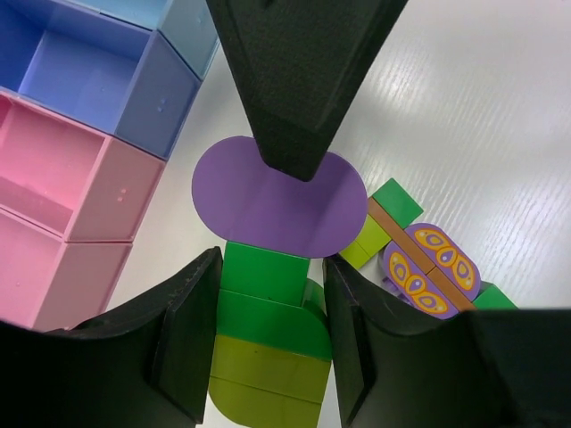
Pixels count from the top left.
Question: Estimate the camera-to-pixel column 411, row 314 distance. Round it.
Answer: 8 cm

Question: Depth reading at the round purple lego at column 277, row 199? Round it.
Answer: 12 cm

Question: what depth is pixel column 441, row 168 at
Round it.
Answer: 26 cm

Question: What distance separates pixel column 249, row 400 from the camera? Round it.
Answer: 13 cm

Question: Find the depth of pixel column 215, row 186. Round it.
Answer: 12 cm

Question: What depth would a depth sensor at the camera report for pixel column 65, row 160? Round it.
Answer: 31 cm

